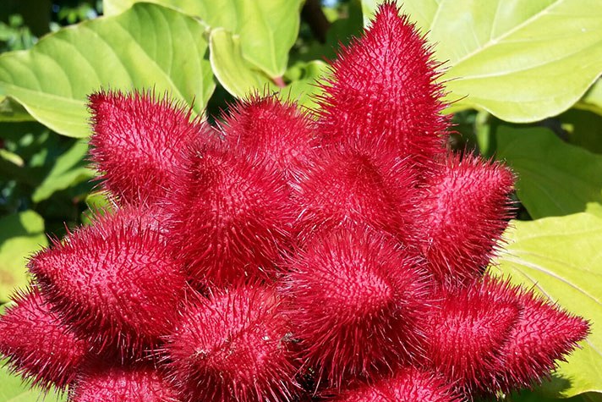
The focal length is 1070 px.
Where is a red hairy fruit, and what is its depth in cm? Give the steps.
Pixel: (385, 94)
Edge pixels: (378, 9), (391, 159)
Span in pixels = √((391 − 378)² + (159 − 9)²) = 151 px
True span ≈ 4.3 cm
Distance = focal length × true span ÷ span in pixels = 1070 × 4.3 ÷ 151 = 30.5 cm
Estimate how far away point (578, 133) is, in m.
0.572
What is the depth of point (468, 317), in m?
0.288
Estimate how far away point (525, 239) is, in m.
0.384
